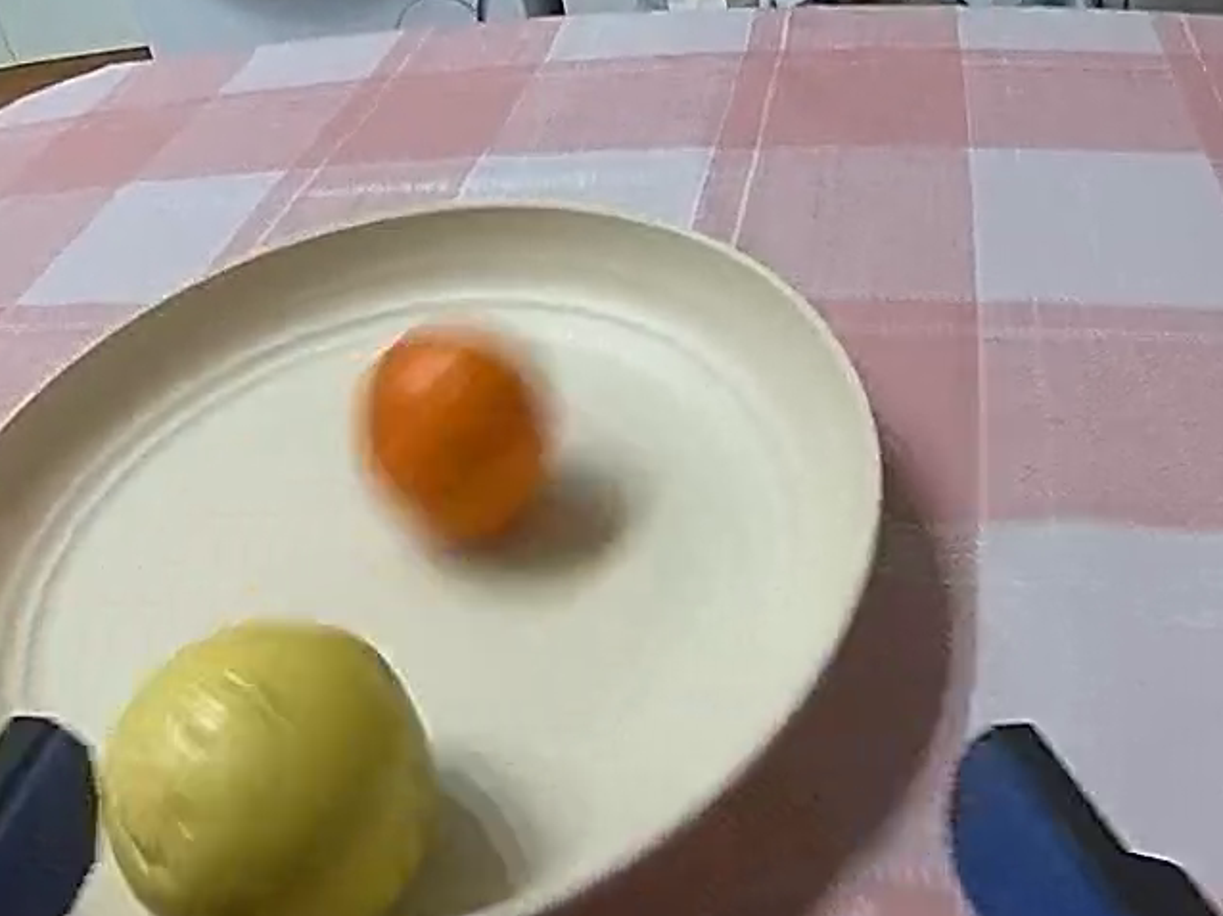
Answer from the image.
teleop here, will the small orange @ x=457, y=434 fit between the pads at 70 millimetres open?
Yes.
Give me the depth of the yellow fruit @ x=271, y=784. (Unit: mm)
Around 153 millimetres.
